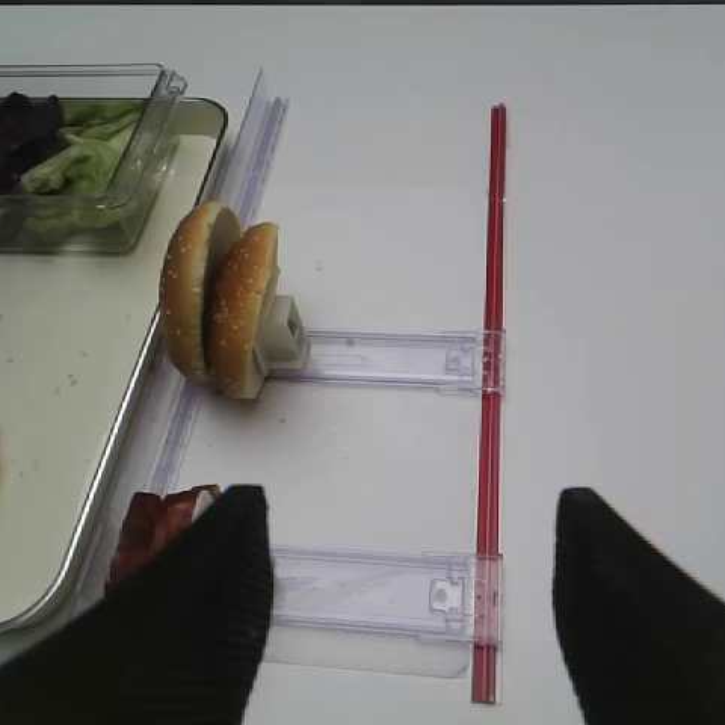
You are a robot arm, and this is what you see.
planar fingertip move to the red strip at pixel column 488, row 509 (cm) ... 3.6 right; 12.9 down
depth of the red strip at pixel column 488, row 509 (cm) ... 33.9
